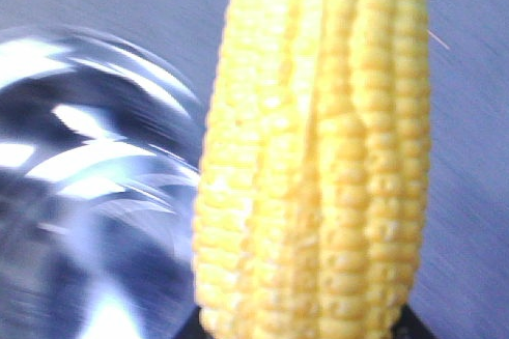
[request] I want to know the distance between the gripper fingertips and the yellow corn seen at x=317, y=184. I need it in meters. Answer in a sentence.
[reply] The Euclidean distance from the gripper fingertips to the yellow corn seen at x=317, y=184 is 0.050 m.
